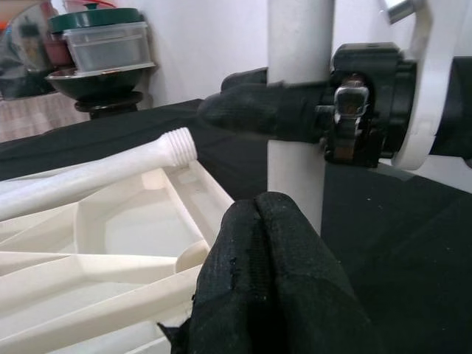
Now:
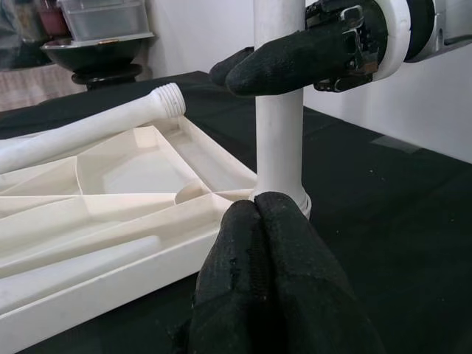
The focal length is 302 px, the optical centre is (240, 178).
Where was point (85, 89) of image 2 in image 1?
[87, 117]
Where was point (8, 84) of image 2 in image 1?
[12, 112]
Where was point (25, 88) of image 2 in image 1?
[28, 115]
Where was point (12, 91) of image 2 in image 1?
[16, 118]
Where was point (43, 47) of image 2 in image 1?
[47, 77]
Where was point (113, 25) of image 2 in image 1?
[116, 56]
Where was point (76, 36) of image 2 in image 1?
[80, 67]
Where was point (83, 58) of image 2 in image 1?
[86, 87]
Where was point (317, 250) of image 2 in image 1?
on the gripper
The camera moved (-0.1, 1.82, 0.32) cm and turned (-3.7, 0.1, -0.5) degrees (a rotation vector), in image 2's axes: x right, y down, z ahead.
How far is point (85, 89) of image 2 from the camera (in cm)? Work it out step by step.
In image 1: (87, 117)
Lens distortion: small
With the camera's turn undone = (87, 117) rotated by (3.7, -0.1, 0.5) degrees = (85, 95)
Parallax in y = 95 - 89 = 6 px, too small to triangulate
Estimated depth ≈ 118.0 cm
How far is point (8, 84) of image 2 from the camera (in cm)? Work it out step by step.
In image 1: (12, 112)
Lens distortion: small
With the camera's turn undone = (12, 112) rotated by (3.7, -0.1, 0.5) degrees = (8, 89)
Parallax in y = 89 - 84 = 5 px, too small to triangulate
Estimated depth ≈ 107.1 cm
